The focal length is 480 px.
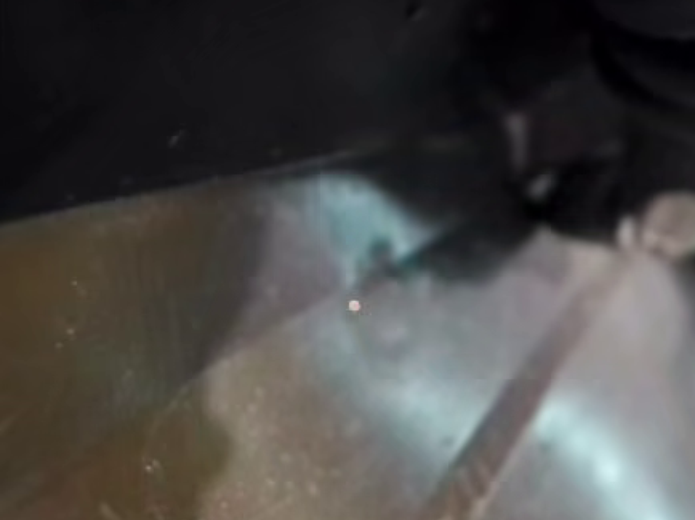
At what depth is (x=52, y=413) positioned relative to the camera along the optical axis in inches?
1.72

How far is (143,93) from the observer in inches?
1.80

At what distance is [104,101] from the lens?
0.044 meters

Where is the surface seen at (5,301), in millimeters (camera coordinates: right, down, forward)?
(-31, 4, 45)

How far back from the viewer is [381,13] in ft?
0.178

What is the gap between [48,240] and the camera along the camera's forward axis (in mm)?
48

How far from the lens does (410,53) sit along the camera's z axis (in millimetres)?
63

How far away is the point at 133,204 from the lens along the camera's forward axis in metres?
0.055

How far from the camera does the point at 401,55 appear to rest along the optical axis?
62 mm

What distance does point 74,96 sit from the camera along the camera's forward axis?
0.042 metres
